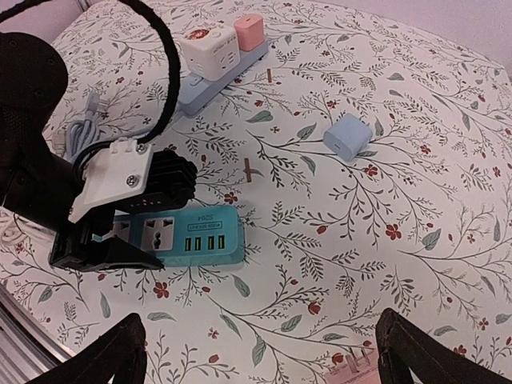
How must the teal power strip near 203,236 translate in the camera frame (left/right, up/down, forward/back) to arrive where the pale blue plug near 349,135 is? [meters] Round it. Positive means left and up and forward.
(-0.15, +0.10, +0.05)

Compared with the pink cube socket, is the pale blue plug further right or left in the photo?
right

To get to the teal power strip, what vertical direction in the photo does the pink cube socket need to move in?
down

Is the pale blue plug broader than 0.094 m? Write 1 for yes and 0 for no.
0

